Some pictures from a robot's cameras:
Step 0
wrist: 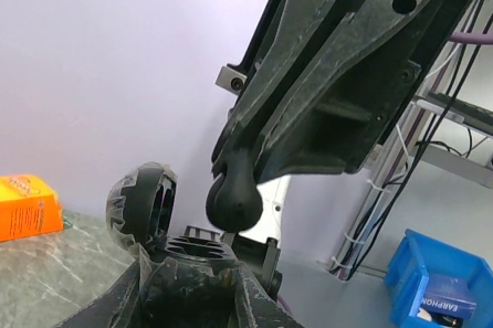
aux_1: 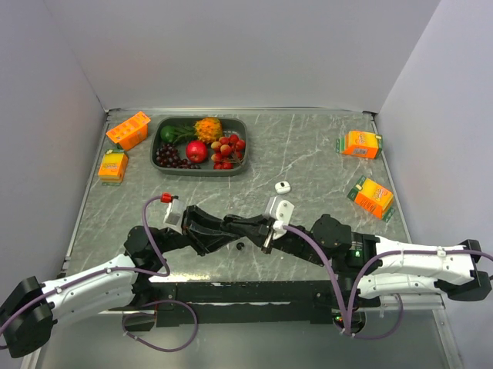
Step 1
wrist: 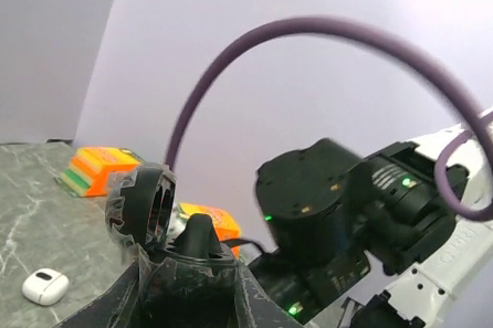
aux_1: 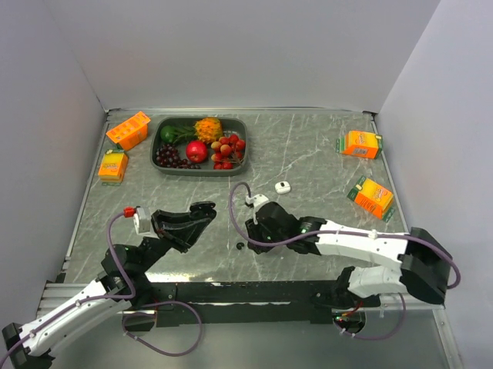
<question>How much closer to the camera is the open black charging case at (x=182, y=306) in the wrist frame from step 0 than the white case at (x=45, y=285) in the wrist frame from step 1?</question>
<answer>39.6 cm</answer>
